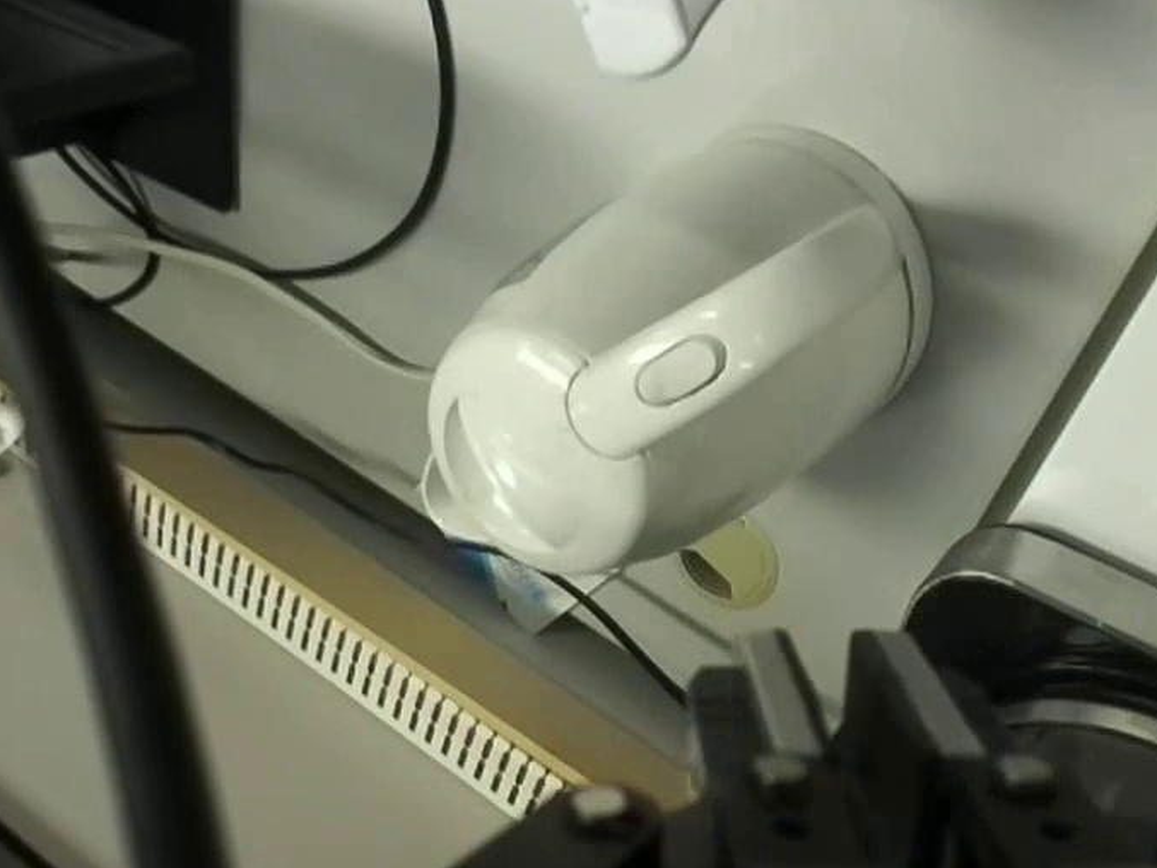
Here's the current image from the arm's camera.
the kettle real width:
134 millimetres
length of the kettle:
259 millimetres
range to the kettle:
430 millimetres
